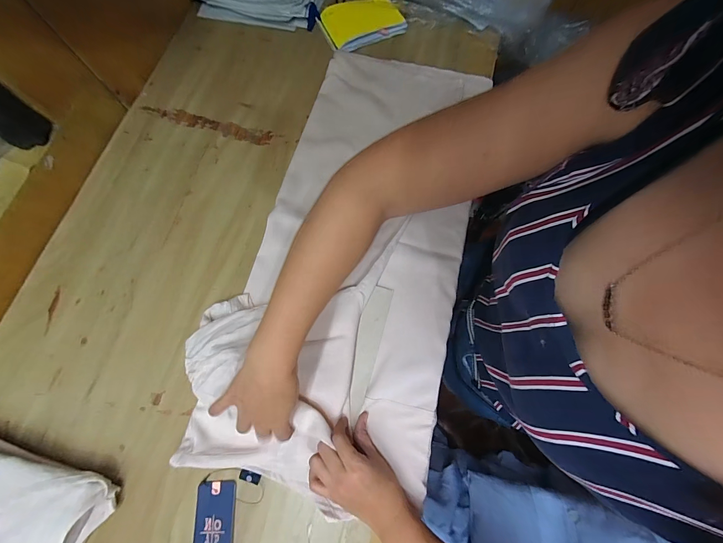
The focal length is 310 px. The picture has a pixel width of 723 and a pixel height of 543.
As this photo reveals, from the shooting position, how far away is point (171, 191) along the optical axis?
49.3 cm

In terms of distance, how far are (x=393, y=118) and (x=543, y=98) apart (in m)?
0.374

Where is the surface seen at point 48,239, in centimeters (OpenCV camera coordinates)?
(-47.0, -4.9, 46.4)

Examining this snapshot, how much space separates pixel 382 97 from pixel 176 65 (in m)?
0.380

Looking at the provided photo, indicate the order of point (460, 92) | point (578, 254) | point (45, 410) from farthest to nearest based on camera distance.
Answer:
point (460, 92) > point (45, 410) > point (578, 254)

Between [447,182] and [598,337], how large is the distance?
0.146 m

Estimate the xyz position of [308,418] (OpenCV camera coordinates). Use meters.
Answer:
(-0.062, 0.171, 0.358)

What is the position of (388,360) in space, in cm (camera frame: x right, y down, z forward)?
(3.5, 11.6, 40.3)

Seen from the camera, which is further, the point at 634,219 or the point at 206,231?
the point at 206,231

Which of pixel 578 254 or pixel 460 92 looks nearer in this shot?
pixel 578 254

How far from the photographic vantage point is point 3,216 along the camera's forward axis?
415 mm

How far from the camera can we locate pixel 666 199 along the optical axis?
0.529 ft

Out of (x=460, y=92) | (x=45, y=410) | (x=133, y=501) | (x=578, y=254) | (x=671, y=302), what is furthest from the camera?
(x=460, y=92)

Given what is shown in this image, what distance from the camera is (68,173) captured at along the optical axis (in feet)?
1.551

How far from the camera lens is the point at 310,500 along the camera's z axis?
0.352 meters

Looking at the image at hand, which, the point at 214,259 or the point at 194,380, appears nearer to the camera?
the point at 194,380

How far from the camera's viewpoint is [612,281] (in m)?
0.189

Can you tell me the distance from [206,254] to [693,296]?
49.3cm

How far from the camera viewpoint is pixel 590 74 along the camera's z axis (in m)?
0.176

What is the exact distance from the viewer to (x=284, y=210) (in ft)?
1.493

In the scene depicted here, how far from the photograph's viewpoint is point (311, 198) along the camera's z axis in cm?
46.9

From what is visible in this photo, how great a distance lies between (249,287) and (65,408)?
0.276 metres

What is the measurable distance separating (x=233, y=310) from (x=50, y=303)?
27.5cm
